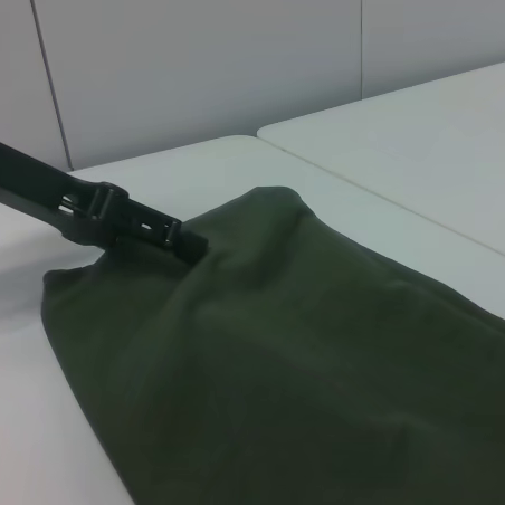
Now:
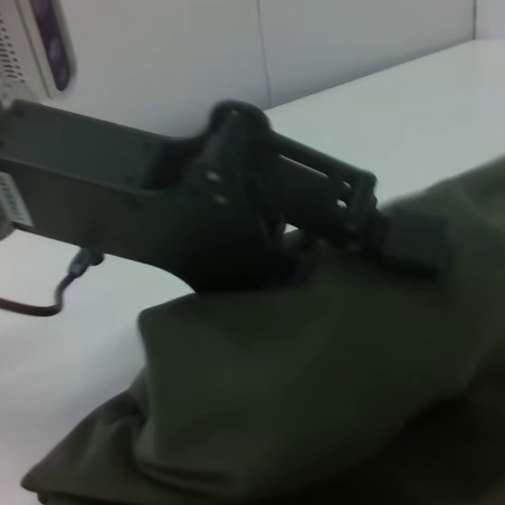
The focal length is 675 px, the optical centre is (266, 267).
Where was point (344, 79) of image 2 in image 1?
[442, 74]
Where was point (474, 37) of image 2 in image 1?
out of view
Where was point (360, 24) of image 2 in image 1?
[465, 16]
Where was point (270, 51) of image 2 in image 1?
[368, 40]
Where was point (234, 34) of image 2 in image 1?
[332, 20]
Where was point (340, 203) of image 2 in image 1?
moved
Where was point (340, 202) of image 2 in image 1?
moved
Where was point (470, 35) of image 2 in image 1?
out of view
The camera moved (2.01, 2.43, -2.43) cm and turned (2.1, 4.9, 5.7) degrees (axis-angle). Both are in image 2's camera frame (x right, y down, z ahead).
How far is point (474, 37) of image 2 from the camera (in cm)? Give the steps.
In image 1: out of view, so can't triangulate
Estimated depth ~ 108.3 cm
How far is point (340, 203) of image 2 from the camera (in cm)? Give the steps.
In image 1: it moved, so can't triangulate
Estimated depth ~ 25.7 cm
